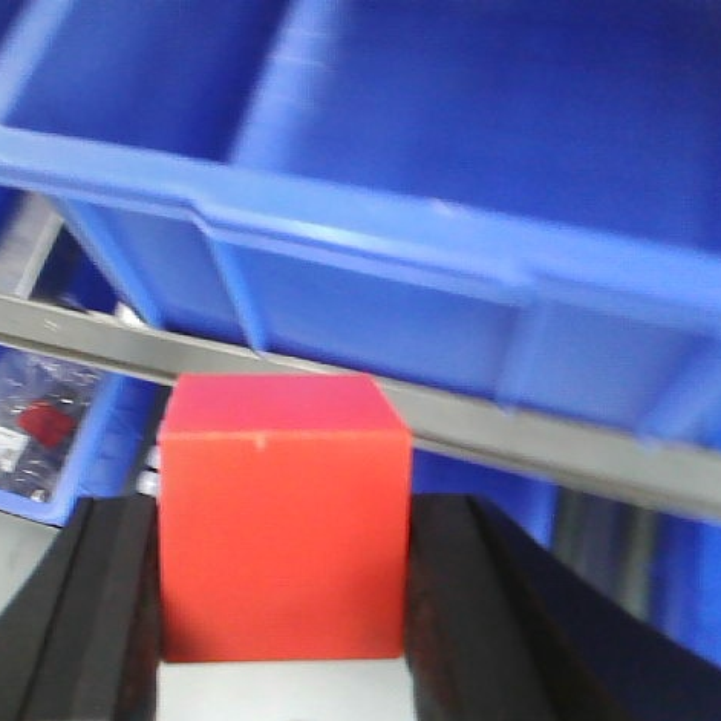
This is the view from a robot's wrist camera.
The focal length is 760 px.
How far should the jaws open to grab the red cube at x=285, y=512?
3.4 cm.
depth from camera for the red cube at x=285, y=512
10.3 cm.
